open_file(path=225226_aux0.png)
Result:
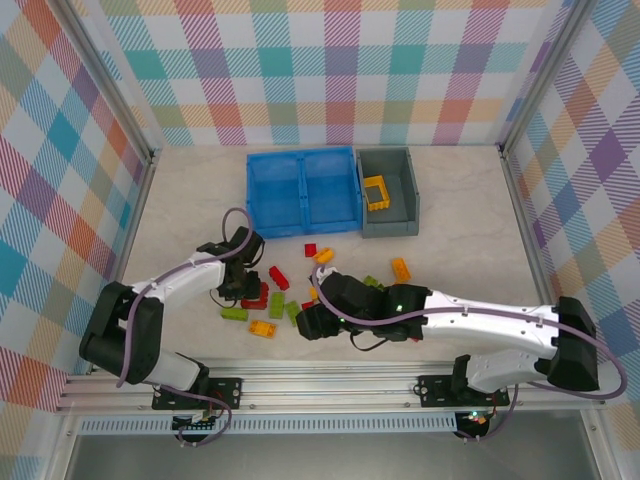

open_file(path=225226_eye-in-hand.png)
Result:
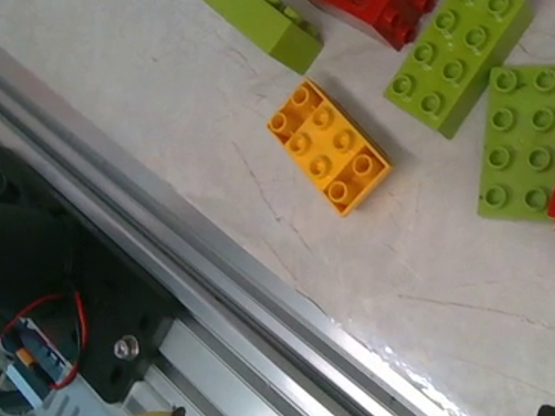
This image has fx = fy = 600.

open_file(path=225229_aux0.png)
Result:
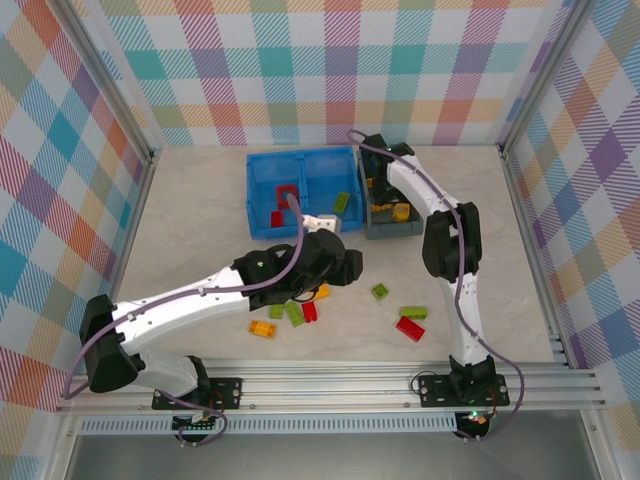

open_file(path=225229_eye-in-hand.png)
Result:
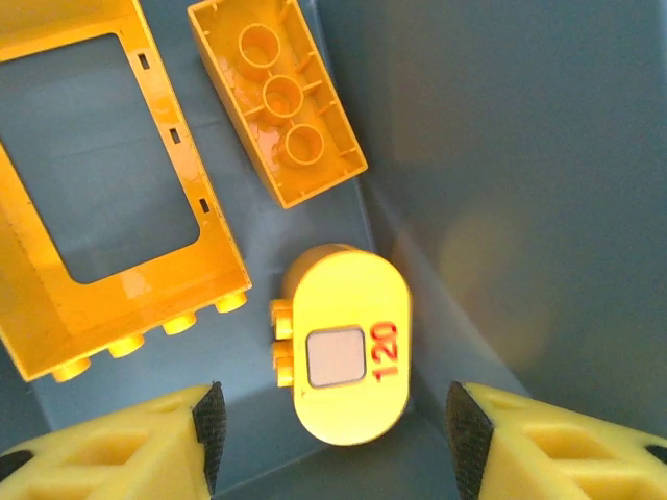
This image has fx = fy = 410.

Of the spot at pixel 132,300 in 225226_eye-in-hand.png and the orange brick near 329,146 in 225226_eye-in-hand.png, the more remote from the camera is the spot at pixel 132,300 in 225226_eye-in-hand.png.
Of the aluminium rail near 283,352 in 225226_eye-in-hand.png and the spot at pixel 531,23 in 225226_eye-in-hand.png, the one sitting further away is the aluminium rail near 283,352 in 225226_eye-in-hand.png.
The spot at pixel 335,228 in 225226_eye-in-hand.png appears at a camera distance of 29 cm.
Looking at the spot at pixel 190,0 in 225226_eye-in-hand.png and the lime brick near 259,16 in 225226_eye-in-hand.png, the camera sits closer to the lime brick near 259,16 in 225226_eye-in-hand.png.
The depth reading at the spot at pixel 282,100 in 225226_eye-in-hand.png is 31 cm.
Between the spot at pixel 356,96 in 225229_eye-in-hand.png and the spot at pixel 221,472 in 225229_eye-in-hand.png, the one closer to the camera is the spot at pixel 356,96 in 225229_eye-in-hand.png.
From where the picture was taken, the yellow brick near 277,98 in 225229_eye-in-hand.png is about 13 cm away.
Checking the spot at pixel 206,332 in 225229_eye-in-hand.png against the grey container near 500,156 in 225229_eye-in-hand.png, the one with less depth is the grey container near 500,156 in 225229_eye-in-hand.png.
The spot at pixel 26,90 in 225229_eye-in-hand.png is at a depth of 12 cm.
